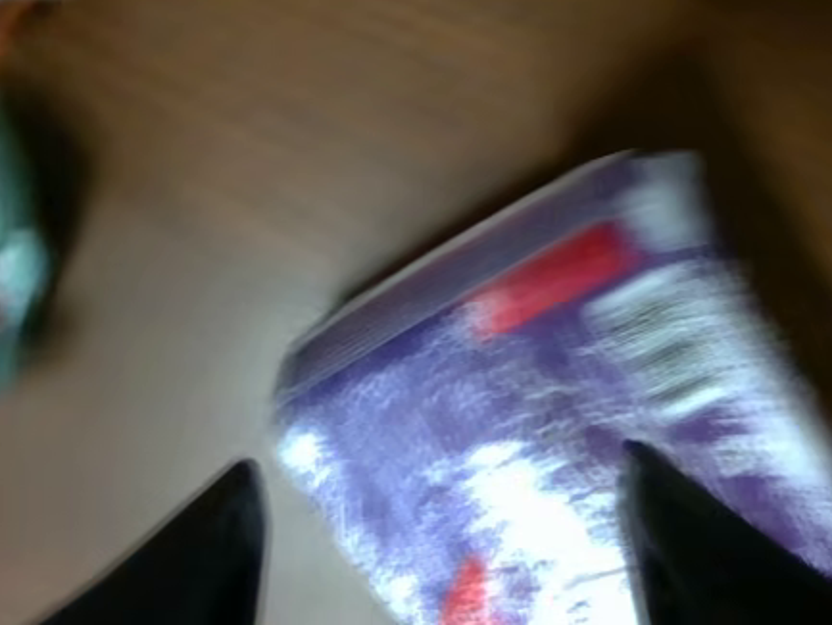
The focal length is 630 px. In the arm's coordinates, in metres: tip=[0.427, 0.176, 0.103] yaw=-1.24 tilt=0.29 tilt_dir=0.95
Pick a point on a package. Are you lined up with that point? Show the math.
Package: pixel (569, 337)
Going straight down, the gripper lands at: (465, 379)
Gap right in the picture ≈ 0.024 m
Gap up in the picture ≈ 0.012 m
Picture right, in the arm's axes = (cos(yaw), sin(yaw)) = (cos(-1.24), sin(-1.24)) = (0.325, -0.946)
Picture up, in the arm's axes = (-sin(yaw), cos(yaw)) = (0.946, 0.325)
Move = gap right · picture right + gap up · picture up = 0.024 · (0.325, -0.946) + 0.012 · (0.946, 0.325) = (0.019, -0.019) m
Goal = tip + move = (0.427, 0.176) + (0.019, -0.019) = (0.446, 0.157) m
Distance to move = √(0.019² + (-0.019)²) = 0.027 m
Lined up (within 0.02 m)? 0.027 ≥ 0.02, so no
